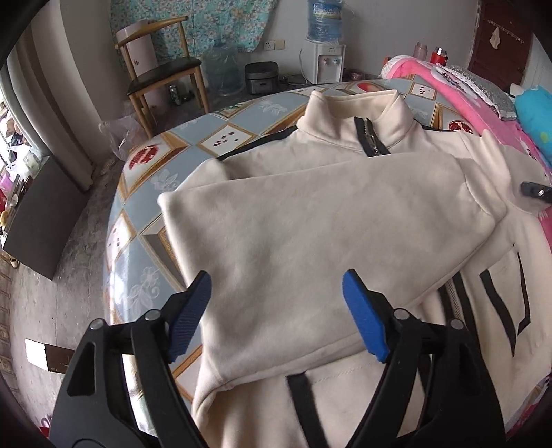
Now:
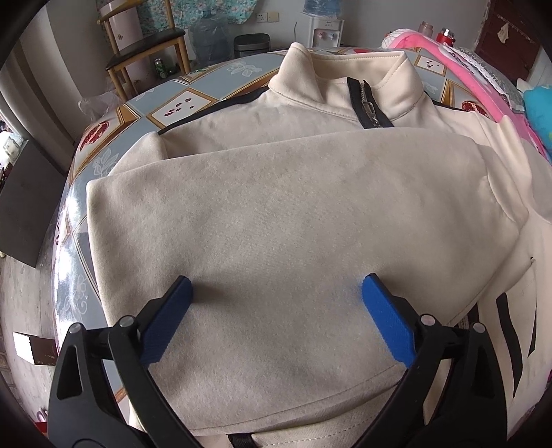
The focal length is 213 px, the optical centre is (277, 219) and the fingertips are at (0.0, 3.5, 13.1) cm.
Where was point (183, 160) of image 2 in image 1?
[246, 180]
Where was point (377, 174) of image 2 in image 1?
[378, 187]
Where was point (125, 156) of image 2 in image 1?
[191, 175]
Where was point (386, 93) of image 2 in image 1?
[384, 125]
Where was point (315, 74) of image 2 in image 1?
[331, 115]
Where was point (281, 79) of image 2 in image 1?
[306, 121]
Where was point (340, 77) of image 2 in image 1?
[349, 116]
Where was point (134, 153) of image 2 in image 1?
[200, 174]
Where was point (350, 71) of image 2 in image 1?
[356, 108]
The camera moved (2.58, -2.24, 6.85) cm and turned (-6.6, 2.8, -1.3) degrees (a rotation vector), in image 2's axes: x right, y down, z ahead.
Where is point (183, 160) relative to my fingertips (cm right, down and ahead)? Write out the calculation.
In image 1: (246, 180)
Lens distortion: too large to triangulate
Estimated depth ≈ 14.0 cm
Right of the camera ≈ -6.9 cm
Down from the camera ≈ -4.3 cm
Offset = (right, down, depth) − fingertips = (-6.9, -4.3, 14.0) − (0.0, 3.5, 13.1) = (-6.9, -7.8, 0.9) cm
Between the fingers? no
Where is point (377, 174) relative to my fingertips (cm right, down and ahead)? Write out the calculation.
In image 1: (378, 187)
Lens distortion: small
Corrected for the turn = (378, 187) rotated by (6.6, -2.8, 1.3) degrees = (369, 165)
Parallax in y = 165 − 174 = -9 px, too small to triangulate
Estimated depth ≈ 14.0 cm
Right of the camera ≈ 7.3 cm
Down from the camera ≈ -3.2 cm
Offset = (right, down, depth) − fingertips = (7.3, -3.2, 14.0) − (0.0, 3.5, 13.1) = (7.3, -6.7, 0.9) cm
Between the fingers? no
